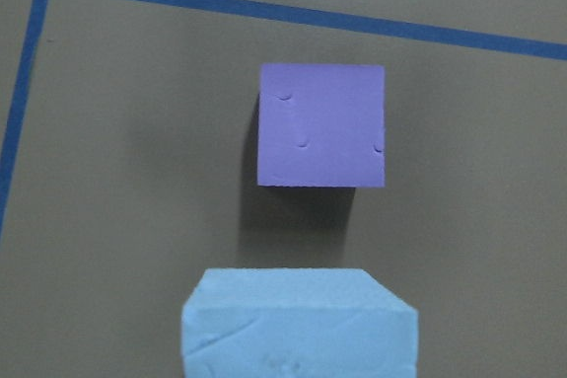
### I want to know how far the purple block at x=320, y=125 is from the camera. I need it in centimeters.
20.5 centimeters

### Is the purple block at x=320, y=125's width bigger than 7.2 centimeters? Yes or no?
no

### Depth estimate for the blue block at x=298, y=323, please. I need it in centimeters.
11.4 centimeters

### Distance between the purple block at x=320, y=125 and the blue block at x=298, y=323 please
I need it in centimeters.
10.7 centimeters

